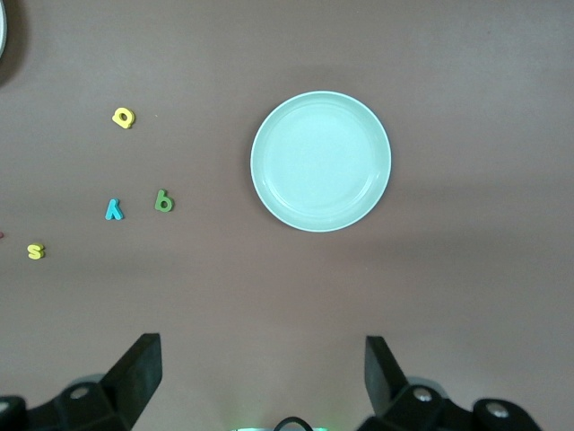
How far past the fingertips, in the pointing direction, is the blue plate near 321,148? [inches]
14.0 inches.
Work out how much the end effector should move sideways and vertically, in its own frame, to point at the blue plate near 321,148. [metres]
0.061 metres right; 0.118 metres up.
